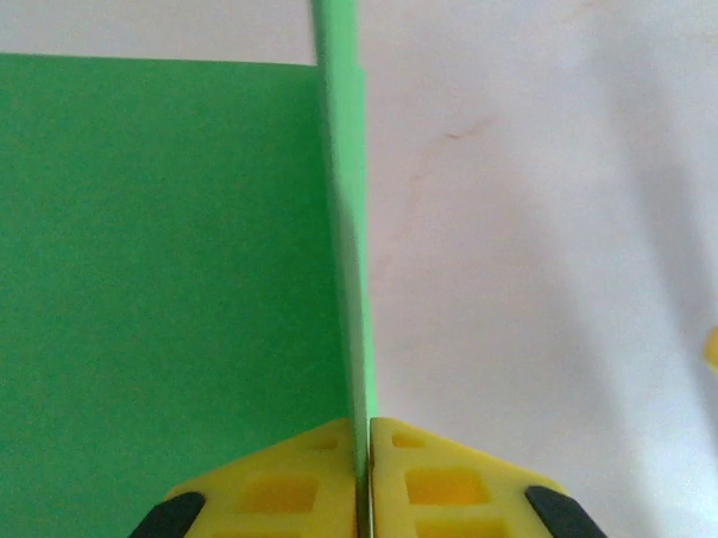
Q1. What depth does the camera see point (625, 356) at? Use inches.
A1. That's 14.1 in.

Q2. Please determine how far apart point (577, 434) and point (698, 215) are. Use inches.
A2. It's about 9.5 in.

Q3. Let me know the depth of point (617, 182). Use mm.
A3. Looks like 369 mm.

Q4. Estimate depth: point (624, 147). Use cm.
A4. The camera is 37.7 cm from point (624, 147).

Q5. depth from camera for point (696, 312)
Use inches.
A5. Point (696, 312) sits about 16.0 in away.

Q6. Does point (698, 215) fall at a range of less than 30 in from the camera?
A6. Yes.

